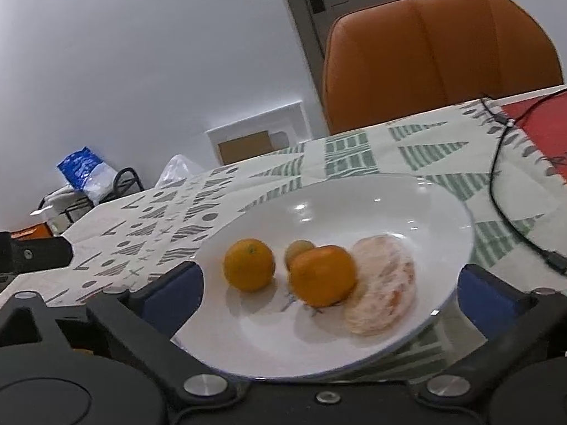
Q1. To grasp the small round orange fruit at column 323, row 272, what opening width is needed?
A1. ~0.044 meters

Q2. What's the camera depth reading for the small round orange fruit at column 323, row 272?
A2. ~0.252 meters

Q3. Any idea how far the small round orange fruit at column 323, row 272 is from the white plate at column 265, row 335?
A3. ~0.060 meters

